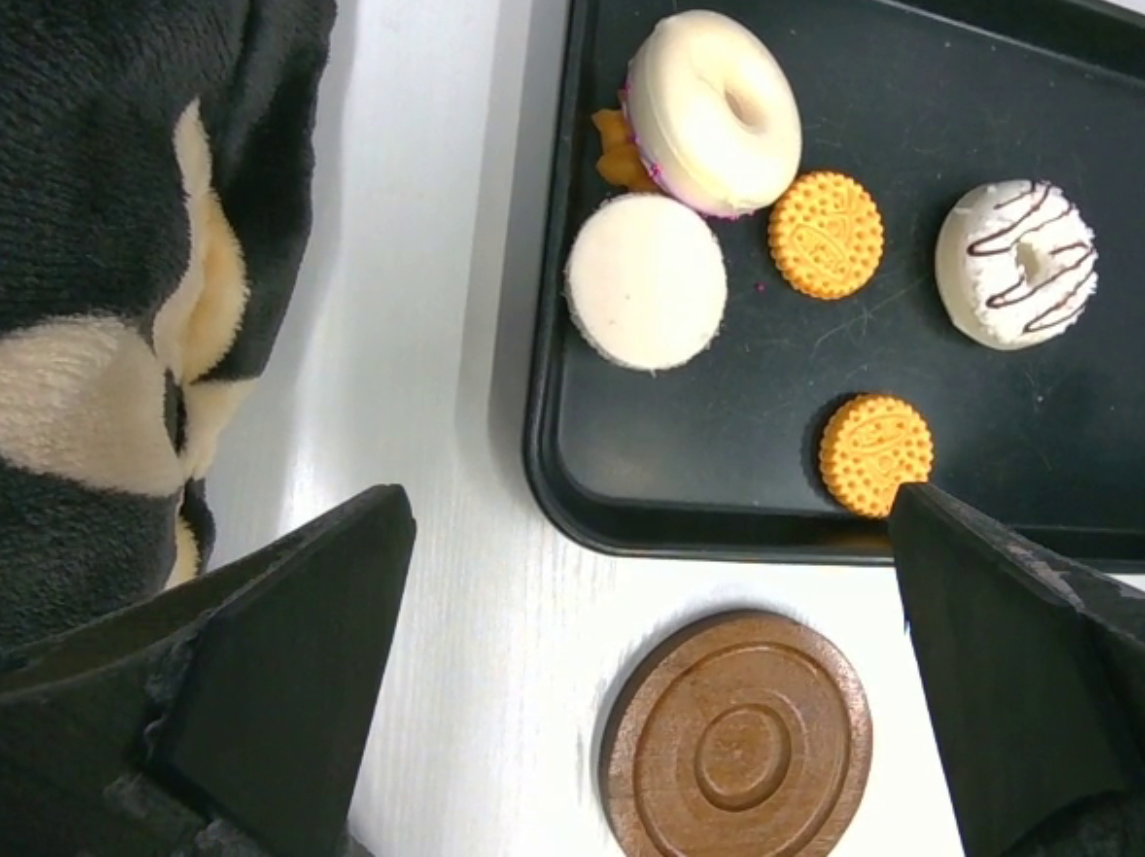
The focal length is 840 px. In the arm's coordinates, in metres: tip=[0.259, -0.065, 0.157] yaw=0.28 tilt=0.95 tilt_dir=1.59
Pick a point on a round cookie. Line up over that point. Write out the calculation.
Round cookie: pixel (827, 216)
Going straight down, the gripper lands at: (521, 459)
Gap right in the picture ~ 0.119 m
Gap up in the picture ~ 0.088 m
Picture right, in the arm's axes = (cos(yaw), sin(yaw)) = (cos(0.28), sin(0.28)) = (0.961, 0.276)
Picture up, in the arm's axes = (-sin(yaw), cos(yaw)) = (-0.276, 0.961)
Move = gap right * picture right + gap up * picture up = 0.119 * (0.961, 0.276) + 0.088 * (-0.276, 0.961) = (0.090, 0.117) m
New position = tip + move = (0.259, -0.065) + (0.090, 0.117) = (0.349, 0.052) m
Distance to move = sqrt(0.090**2 + 0.117**2) = 0.148 m
Lined up already (within 0.02 m)? 0.148 >= 0.02, so no
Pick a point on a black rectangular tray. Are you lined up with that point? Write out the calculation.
Black rectangular tray: pixel (976, 78)
Going straight down, the gripper lands at: (521, 459)
Gap right in the picture ~ 0.200 m
Gap up in the picture ~ 0.156 m
Picture right, in the arm's axes = (cos(yaw), sin(yaw)) = (cos(0.28), sin(0.28)) = (0.961, 0.276)
Picture up, in the arm's axes = (-sin(yaw), cos(yaw)) = (-0.276, 0.961)
Move = gap right * picture right + gap up * picture up = 0.200 * (0.961, 0.276) + 0.156 * (-0.276, 0.961) = (0.149, 0.205) m
New position = tip + move = (0.259, -0.065) + (0.149, 0.205) = (0.408, 0.140) m
Distance to move = sqrt(0.149**2 + 0.205**2) = 0.253 m
Lined up (within 0.02 m)? 0.253 >= 0.02, so no
